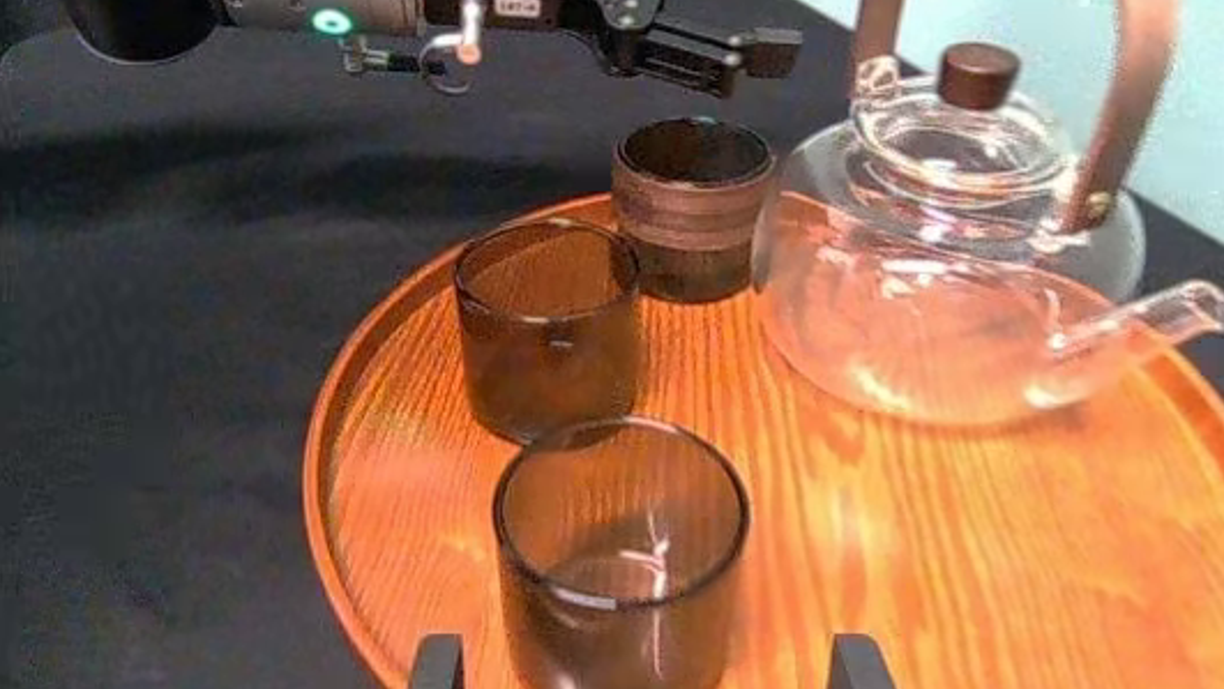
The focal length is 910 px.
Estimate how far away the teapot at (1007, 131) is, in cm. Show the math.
Real size ≈ 13.0 cm
Edges: (783, 167), (1152, 108)
Apparent size = √((1152 - 783)² + (167 - 108)²) = 374 px
Distance = focal length · real size / apparent size = 910 · 13.0 / 374 = 31.6 cm
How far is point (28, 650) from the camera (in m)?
0.269
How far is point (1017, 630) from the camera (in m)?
0.269
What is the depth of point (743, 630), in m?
0.270
